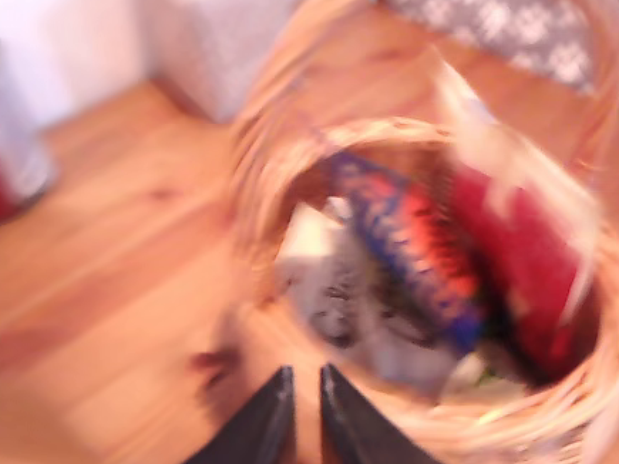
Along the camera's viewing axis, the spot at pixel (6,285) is 0.463 m out.
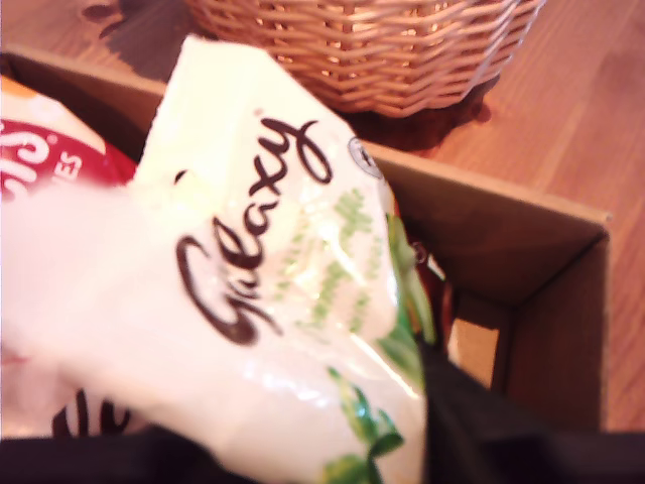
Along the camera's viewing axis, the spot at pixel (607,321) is 0.118 m out.
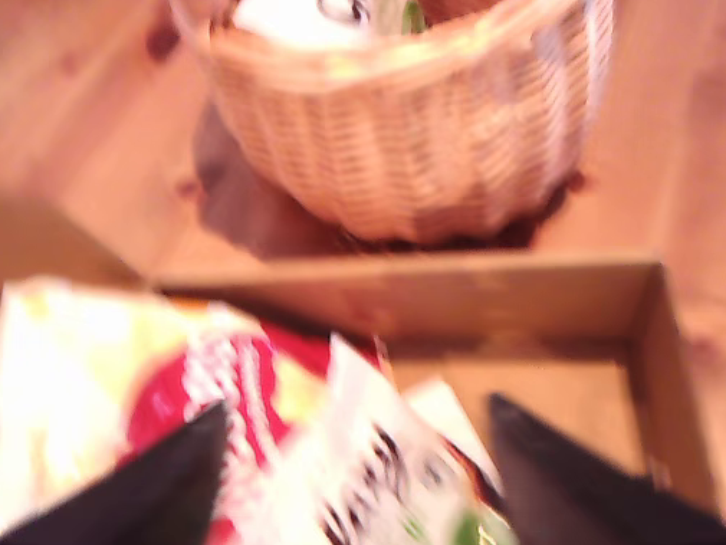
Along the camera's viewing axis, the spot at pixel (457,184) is 0.279 m out.
